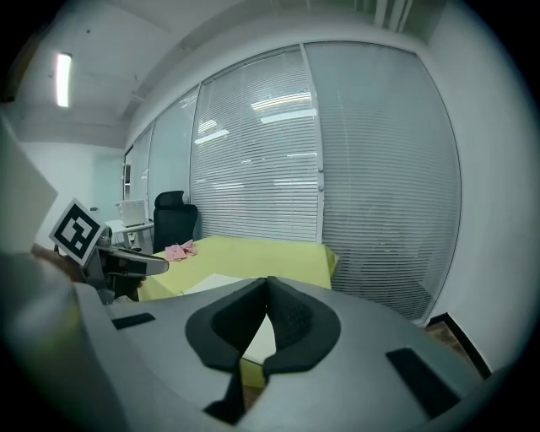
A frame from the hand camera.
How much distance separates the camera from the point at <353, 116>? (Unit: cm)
56.8 centimeters

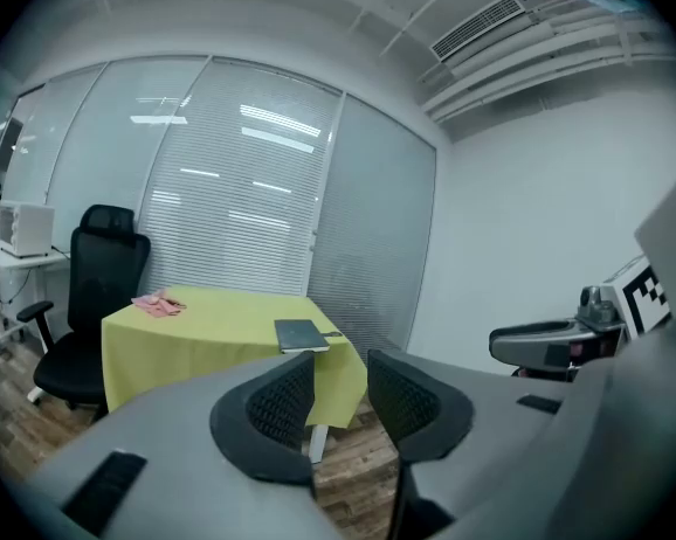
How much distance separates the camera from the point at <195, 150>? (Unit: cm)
74.1 centimeters

